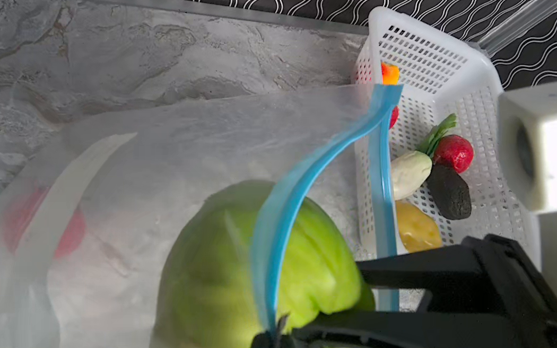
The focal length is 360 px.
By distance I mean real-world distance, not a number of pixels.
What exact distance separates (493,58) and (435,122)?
15.27 inches

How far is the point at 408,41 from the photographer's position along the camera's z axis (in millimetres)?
546

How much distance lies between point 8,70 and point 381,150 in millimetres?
387

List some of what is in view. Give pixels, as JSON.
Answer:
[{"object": "blue zipper", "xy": [289, 208]}]

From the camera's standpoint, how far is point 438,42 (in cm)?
55.3

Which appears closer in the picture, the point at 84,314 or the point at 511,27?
the point at 84,314

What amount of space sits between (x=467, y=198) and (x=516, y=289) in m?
0.441

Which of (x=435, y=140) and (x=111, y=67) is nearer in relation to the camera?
(x=111, y=67)

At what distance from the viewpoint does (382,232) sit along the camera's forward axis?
19.7cm

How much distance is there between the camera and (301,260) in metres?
0.128

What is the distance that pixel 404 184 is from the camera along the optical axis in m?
0.476

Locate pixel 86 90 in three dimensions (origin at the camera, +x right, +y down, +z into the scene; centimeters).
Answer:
(-21.3, -8.7, 39.0)

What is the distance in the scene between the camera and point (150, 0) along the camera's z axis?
475 millimetres

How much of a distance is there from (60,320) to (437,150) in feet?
1.741

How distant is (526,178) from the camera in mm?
109

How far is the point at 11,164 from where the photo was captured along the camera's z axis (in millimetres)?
338

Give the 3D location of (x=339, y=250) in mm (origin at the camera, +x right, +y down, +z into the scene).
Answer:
(24, 27, 141)

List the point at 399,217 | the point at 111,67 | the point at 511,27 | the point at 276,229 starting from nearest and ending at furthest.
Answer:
1. the point at 276,229
2. the point at 111,67
3. the point at 399,217
4. the point at 511,27
